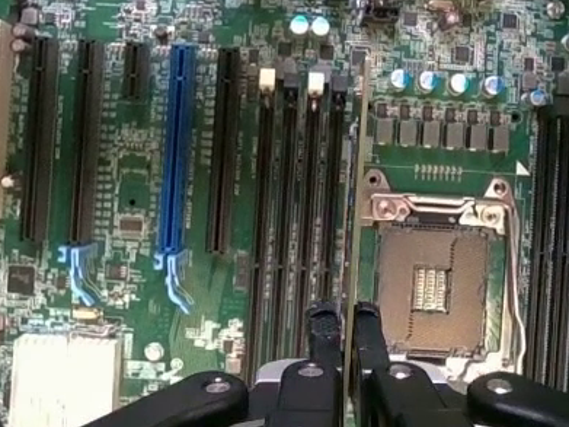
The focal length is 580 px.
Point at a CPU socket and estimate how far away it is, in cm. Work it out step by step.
Pixel: (437, 277)
Edges: (379, 290), (485, 294)
Span in the image = sqrt((485 - 379)**2 + (294 - 290)**2) = 106 px
Real span ~ 4.7 cm
Depth = focal length * real span / span in the image = 580 * 4.7 / 106 = 25.7 cm
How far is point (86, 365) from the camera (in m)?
0.243
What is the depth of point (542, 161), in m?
0.253
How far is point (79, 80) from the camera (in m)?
0.245
